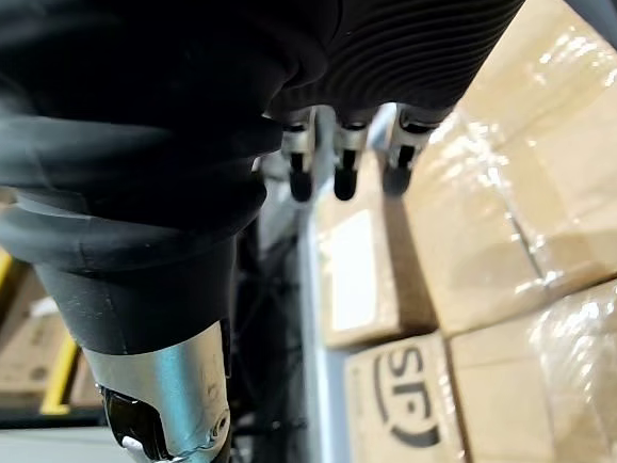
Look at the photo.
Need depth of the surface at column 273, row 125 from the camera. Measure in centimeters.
That's 6.7 cm.

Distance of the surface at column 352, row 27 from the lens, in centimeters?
Approximately 7.0 cm.

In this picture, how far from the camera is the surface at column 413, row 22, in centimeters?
Approximately 7.0 cm.

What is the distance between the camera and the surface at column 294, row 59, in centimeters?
6.4 cm or so.

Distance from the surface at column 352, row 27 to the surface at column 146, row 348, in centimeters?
Approximately 8.1 cm.

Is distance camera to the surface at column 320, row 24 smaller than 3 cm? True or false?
False.

